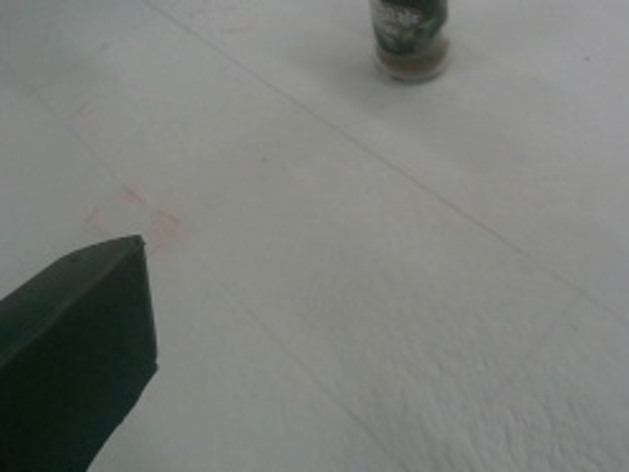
**please estimate depth for the jar at pixel column 405, row 3
In centimeters, please.**
Approximately 24.0 centimeters.

**How far does the jar at pixel column 405, row 3 sit from the spot at pixel column 18, row 114 in centimeters?**
Approximately 22.8 centimeters.

**How far do you reckon the spot at pixel column 549, row 177 is from the spot at pixel column 112, row 69 in centimeters?**
Approximately 25.7 centimeters.

